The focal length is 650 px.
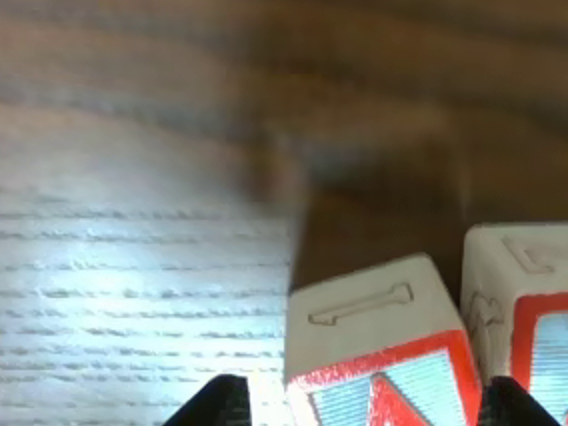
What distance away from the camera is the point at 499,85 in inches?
4.56

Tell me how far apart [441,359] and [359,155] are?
0.133 ft

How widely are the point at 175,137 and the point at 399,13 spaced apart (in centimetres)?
4.6

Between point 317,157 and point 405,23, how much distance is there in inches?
1.15

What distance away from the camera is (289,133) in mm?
120

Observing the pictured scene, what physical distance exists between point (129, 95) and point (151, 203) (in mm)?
20

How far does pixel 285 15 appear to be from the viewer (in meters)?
0.11

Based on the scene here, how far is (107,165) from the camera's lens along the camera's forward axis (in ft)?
0.40

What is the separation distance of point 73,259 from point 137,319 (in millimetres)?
17

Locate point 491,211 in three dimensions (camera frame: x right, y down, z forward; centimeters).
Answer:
(4.0, 0.0, 12.3)

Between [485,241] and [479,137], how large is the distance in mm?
20

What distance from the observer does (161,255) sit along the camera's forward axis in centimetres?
12.8

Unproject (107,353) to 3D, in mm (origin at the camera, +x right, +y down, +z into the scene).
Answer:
(-34, 27, 134)

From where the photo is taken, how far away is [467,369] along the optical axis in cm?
10.0

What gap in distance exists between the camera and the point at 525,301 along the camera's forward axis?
96 mm

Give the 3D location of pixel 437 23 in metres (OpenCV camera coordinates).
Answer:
(0.027, -0.034, 0.113)

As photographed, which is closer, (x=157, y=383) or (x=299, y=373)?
(x=299, y=373)

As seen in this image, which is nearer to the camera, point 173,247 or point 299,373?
point 299,373

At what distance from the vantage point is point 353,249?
0.415ft

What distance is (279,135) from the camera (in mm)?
120

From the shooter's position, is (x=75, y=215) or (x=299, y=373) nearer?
(x=299, y=373)
